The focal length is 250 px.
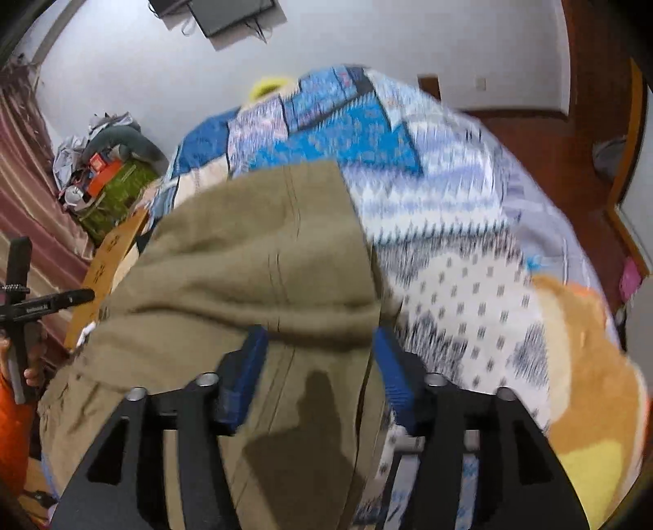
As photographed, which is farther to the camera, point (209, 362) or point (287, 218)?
point (287, 218)

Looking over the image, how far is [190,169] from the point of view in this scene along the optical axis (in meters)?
0.598

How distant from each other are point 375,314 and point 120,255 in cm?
79.7

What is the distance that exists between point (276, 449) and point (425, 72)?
1.671m

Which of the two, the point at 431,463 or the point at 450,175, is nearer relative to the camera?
the point at 431,463

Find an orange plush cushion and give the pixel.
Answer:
[583, 367]

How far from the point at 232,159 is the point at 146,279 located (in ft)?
1.525

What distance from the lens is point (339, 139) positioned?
0.343 m

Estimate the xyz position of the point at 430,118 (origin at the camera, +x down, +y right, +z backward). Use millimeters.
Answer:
(-243, 177, -322)

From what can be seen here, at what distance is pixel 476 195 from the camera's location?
254 millimetres

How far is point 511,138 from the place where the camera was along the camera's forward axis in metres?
1.037

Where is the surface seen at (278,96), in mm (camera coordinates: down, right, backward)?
(-475, -111, -560)

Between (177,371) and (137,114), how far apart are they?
1.823 metres

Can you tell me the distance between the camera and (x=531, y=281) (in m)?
0.153

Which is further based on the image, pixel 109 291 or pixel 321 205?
pixel 109 291

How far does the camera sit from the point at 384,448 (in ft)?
0.437

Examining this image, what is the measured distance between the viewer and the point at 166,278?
20.4cm

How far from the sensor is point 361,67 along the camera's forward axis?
0.463 m
